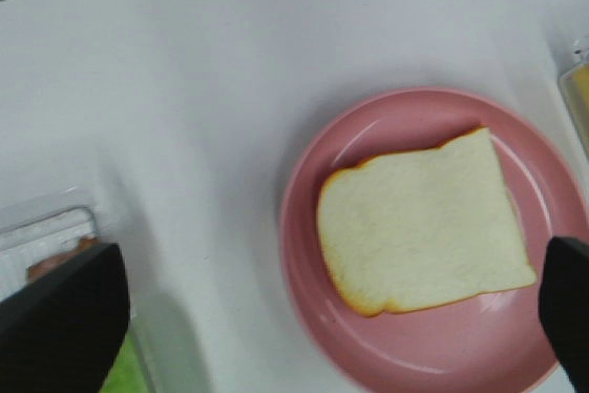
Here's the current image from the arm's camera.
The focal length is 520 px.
(1) What's the approach distance from the fingertips to the pink plate at <472, 353>? Tell me briefly.
Solution: 6.8 inches along the approach axis.
(2) How much higher or lower than the tool line is the pink plate at <472, 353>, as seen by the wrist camera? Tell me briefly.
Solution: The pink plate at <472, 353> is 7.2 inches down.
(3) Which direction, left or right, aligns the end effector with the pink plate at <472, 353>? Tell me briefly.
Solution: I'm going with right.
